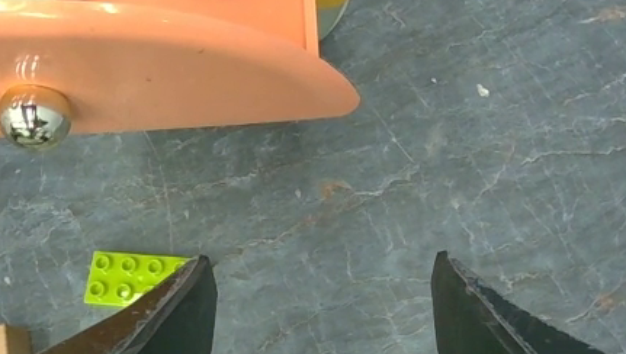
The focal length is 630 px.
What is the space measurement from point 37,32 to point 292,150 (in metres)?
0.25

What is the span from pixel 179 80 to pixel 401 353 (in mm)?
229

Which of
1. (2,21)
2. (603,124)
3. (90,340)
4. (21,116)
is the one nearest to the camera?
(90,340)

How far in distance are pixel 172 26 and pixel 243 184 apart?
0.23 m

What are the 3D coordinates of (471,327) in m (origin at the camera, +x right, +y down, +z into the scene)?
(0.028, 0.026, 0.108)

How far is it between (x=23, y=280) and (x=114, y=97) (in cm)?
23.0

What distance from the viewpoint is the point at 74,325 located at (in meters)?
0.38

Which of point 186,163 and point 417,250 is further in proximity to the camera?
point 186,163

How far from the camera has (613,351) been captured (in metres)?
0.36

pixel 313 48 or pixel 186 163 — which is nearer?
pixel 313 48

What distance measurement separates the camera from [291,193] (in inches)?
16.00

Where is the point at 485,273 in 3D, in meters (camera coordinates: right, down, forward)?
(0.106, 0.059, 0.380)

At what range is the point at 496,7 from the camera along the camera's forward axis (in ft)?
1.48

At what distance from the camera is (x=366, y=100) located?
16.86 inches

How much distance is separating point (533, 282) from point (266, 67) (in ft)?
0.82

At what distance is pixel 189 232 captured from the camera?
400mm

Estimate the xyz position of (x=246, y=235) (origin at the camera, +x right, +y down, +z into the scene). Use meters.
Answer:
(-0.042, 0.037, 0.397)

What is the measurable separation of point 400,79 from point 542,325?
348 mm

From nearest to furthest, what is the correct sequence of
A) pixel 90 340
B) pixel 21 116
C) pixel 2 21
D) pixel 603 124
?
1. pixel 90 340
2. pixel 2 21
3. pixel 21 116
4. pixel 603 124

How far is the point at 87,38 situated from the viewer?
181mm

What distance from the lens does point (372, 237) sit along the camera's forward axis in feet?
1.29

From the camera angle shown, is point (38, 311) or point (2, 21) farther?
point (38, 311)

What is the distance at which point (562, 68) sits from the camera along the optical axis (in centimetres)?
43.0
